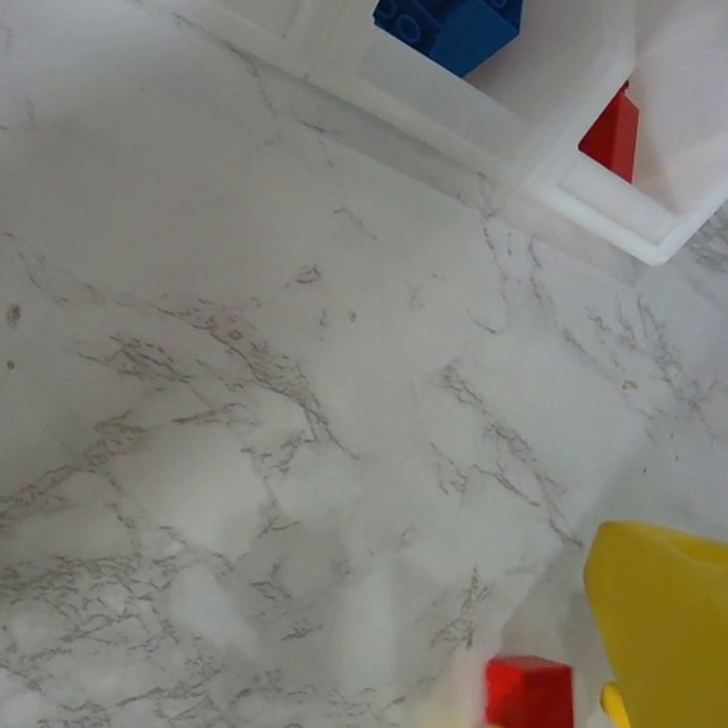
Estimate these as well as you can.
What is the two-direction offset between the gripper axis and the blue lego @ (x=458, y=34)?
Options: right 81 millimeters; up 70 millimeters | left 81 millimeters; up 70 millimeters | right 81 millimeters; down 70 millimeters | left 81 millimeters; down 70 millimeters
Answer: right 81 millimeters; up 70 millimeters
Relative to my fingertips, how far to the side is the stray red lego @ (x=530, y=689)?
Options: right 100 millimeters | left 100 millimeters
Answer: right 100 millimeters
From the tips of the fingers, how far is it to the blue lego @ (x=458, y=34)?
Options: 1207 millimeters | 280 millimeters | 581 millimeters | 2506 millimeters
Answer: 280 millimeters
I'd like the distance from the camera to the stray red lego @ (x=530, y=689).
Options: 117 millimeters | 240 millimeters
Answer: 240 millimeters
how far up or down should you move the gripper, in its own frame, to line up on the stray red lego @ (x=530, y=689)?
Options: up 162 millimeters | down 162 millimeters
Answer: down 162 millimeters
